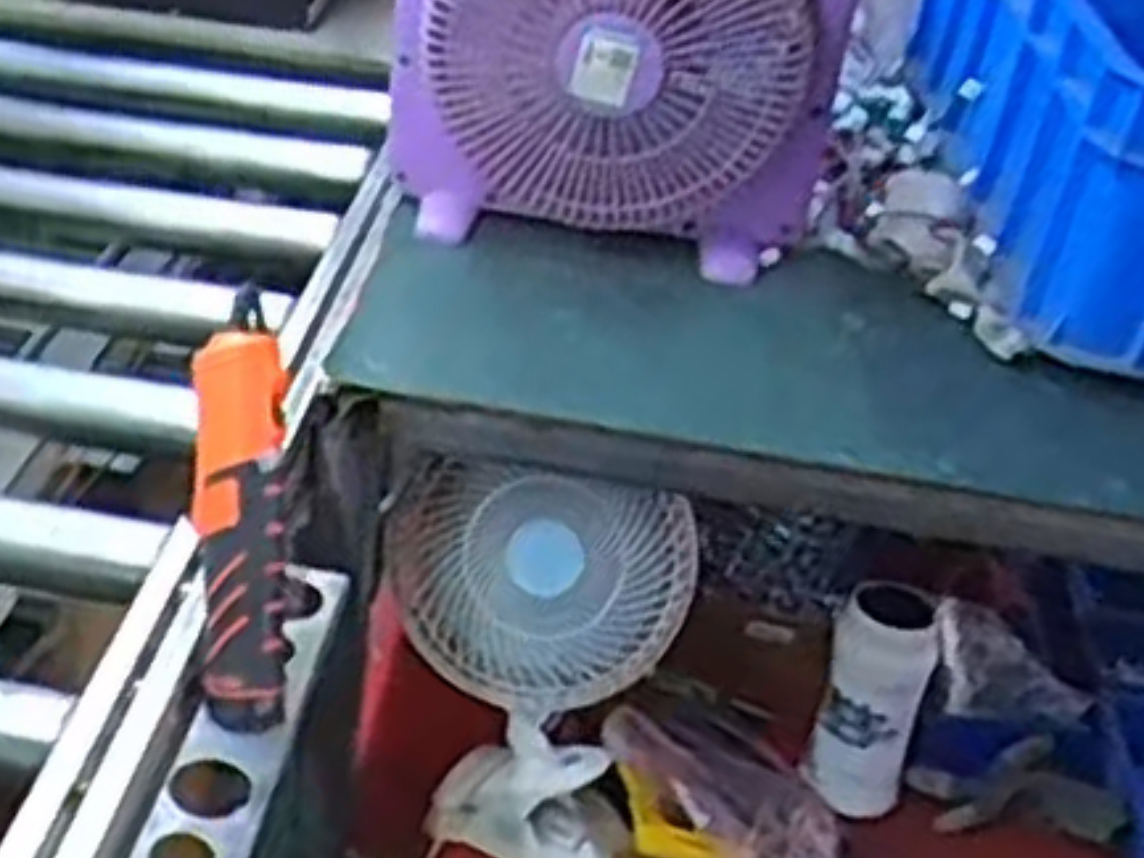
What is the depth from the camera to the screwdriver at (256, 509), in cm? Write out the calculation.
Edge pixels: (241, 289), (264, 729)
Actual span across the view ≈ 22.1 cm
Span in the image = √((264 − 241)² + (729 − 289)²) = 441 px
Focal length ≈ 1600 px
Depth = focal length × actual span ÷ span in the image = 1600 × 22.1 ÷ 441 = 80.2 cm
